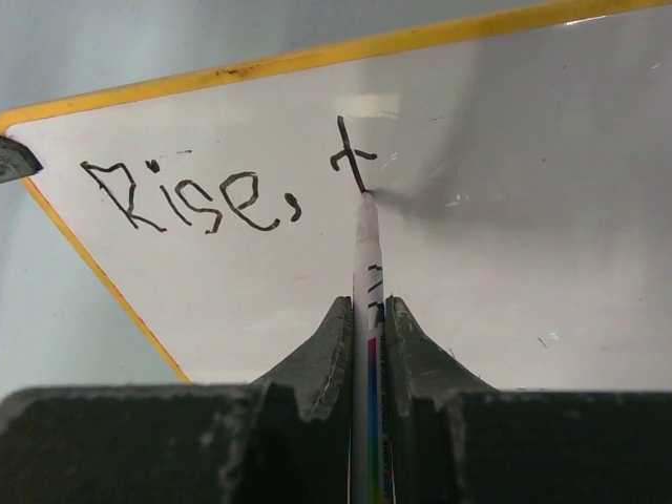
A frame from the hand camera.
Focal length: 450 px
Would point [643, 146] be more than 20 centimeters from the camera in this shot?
No
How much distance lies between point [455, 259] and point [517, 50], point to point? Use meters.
Approx. 0.084 meters
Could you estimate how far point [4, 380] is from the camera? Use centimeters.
Approx. 42.8 centimeters
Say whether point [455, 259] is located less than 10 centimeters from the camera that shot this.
No
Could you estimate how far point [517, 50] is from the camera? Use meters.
Approx. 0.129 meters
